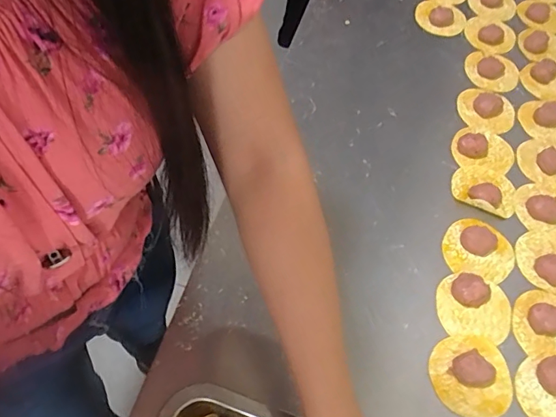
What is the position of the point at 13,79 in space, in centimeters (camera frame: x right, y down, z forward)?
(-10.8, -5.3, 19.2)

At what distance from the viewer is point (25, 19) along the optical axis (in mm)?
185

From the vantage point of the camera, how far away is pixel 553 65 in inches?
28.69

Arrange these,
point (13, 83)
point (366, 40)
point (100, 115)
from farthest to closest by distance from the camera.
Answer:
point (366, 40) > point (100, 115) > point (13, 83)

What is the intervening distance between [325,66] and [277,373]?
436mm

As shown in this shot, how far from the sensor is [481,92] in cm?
68.8

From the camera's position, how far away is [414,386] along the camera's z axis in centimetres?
48.4

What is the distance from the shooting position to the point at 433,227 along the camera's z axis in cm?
57.0

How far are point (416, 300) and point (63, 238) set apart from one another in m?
0.386

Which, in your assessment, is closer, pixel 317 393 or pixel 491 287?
pixel 317 393

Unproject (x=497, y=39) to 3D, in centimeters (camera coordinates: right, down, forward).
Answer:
(35.5, -27.4, 76.2)

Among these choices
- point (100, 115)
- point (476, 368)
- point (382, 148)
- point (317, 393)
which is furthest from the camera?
point (382, 148)

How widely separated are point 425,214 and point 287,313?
29.7 cm

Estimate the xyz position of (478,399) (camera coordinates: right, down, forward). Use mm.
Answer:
(203, 193, 476)

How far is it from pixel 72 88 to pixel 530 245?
0.548m

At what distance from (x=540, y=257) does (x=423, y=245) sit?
140 millimetres

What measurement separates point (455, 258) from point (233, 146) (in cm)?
34.1

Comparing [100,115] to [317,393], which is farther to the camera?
[317,393]

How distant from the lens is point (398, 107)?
67.0cm

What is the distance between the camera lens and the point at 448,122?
2.179ft

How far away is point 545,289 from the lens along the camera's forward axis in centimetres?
53.6

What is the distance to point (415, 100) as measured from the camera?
680 millimetres
